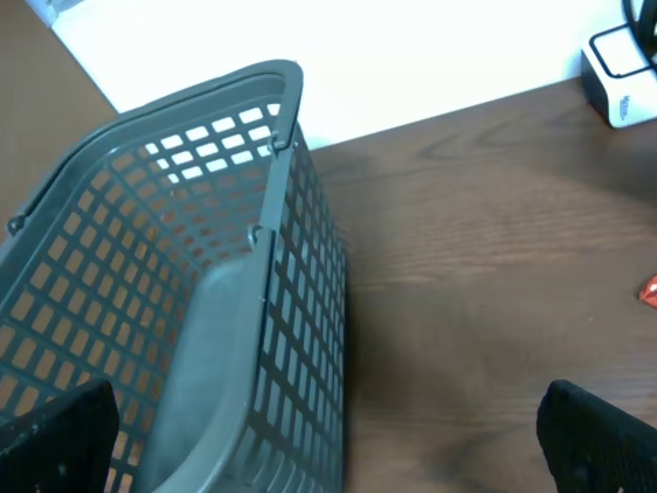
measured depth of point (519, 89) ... 72.3 cm
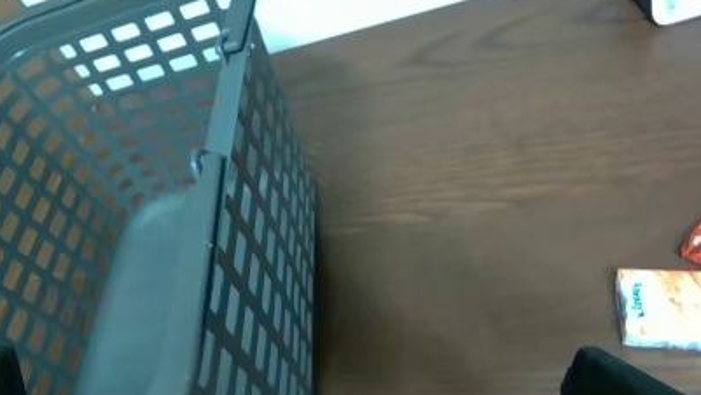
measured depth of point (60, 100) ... 52.2 cm
